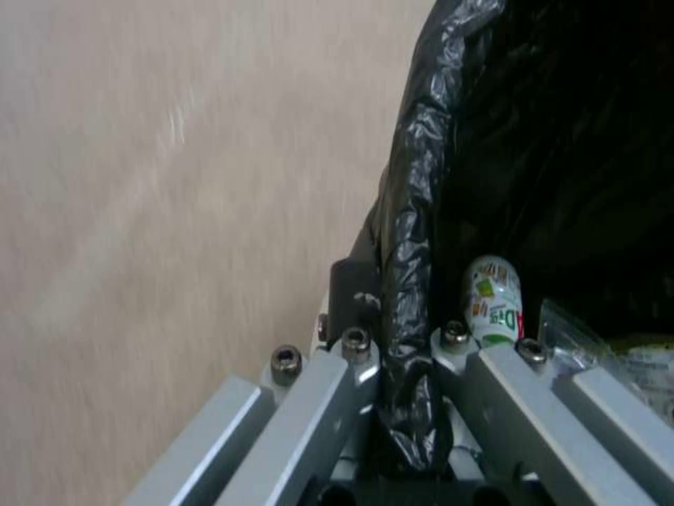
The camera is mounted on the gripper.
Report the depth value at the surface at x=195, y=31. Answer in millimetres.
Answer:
585 millimetres
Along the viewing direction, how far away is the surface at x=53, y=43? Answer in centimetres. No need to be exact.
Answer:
55 centimetres
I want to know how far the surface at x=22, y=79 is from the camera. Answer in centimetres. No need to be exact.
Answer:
52 centimetres
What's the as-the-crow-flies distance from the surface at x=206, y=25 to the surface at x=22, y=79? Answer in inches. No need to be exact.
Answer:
11 inches
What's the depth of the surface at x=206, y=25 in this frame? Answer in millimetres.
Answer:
592 millimetres
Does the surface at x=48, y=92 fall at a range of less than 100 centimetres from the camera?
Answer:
yes
